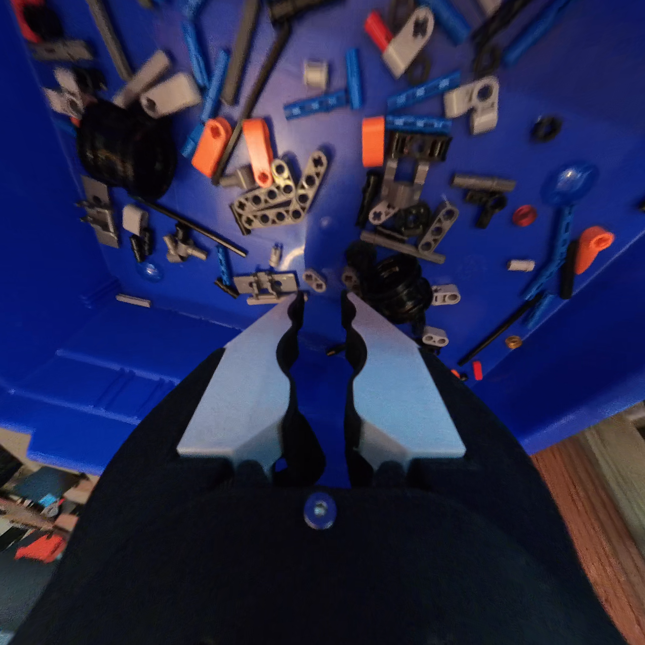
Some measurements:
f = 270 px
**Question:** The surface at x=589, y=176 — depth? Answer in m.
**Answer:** 0.104 metres

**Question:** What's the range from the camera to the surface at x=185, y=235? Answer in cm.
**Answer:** 14.6 centimetres

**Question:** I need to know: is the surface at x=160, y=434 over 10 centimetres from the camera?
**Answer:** No

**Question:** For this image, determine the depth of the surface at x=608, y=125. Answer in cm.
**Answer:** 9.5 centimetres

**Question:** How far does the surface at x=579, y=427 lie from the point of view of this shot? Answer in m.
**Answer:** 0.134 metres

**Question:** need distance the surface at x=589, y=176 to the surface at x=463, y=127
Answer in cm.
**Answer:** 5.3 centimetres

